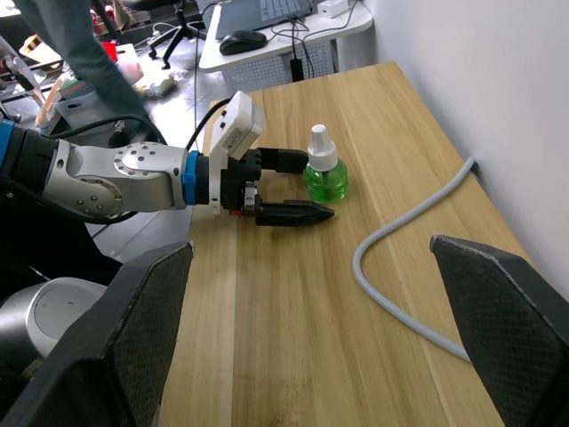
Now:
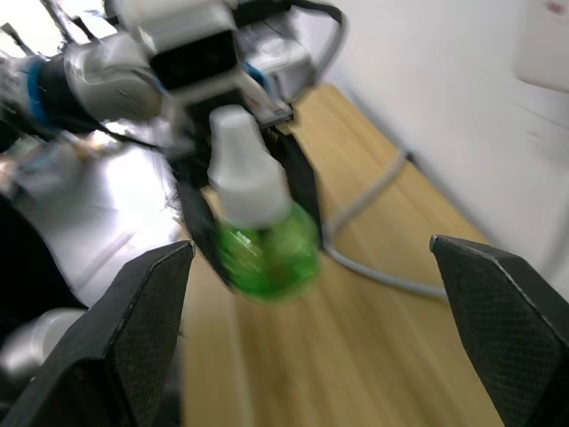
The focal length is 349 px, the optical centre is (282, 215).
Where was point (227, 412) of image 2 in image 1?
out of view
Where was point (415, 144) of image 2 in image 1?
[483, 153]
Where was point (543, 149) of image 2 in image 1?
out of view
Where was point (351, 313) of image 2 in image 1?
[369, 360]
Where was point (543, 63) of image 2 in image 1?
out of view
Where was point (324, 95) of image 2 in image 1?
[382, 72]
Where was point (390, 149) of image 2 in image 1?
[452, 156]
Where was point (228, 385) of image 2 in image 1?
[212, 415]
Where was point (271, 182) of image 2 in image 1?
moved
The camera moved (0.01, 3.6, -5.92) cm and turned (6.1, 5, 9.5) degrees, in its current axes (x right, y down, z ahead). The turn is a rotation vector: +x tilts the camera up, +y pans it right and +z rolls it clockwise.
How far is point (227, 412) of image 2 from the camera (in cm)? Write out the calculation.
Match in image 1: out of view, so can't triangulate
Estimated depth ~ 27.0 cm
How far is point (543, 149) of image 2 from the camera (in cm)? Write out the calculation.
Match in image 1: out of view, so can't triangulate
Estimated depth ~ 24.6 cm
